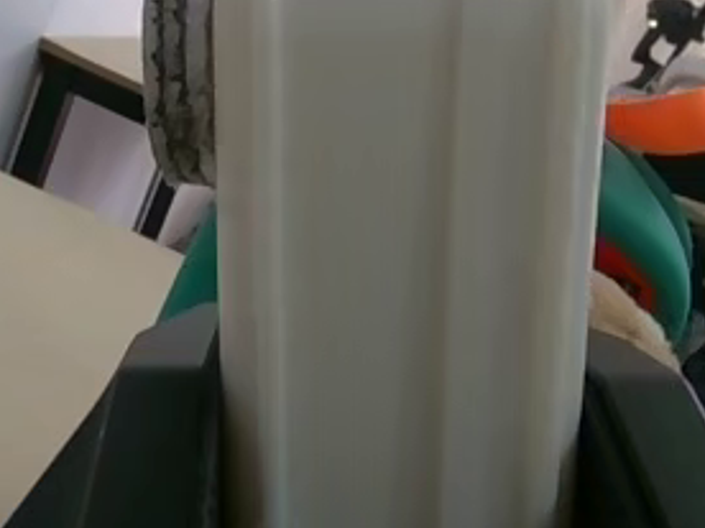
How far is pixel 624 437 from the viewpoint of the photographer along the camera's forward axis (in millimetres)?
69

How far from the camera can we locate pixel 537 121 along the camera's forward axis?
0.070 metres

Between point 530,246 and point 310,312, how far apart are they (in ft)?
0.052

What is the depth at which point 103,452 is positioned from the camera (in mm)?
67

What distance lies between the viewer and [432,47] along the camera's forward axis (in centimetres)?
7.0

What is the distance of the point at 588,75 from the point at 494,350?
0.020 m

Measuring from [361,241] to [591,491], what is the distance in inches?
0.93

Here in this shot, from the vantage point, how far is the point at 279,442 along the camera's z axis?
0.226 ft

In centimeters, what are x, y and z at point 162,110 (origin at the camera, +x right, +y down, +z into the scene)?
(-1.7, -1.3, 8.7)

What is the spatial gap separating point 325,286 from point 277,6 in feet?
0.065

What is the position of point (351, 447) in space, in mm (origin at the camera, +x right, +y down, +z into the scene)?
(0, 13, 69)

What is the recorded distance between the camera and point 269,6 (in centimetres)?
7.0

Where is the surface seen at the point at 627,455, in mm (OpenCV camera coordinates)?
(18, 13, 68)

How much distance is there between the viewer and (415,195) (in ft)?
0.228

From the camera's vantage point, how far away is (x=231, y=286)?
7.3 cm

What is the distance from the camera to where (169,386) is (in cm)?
7.4
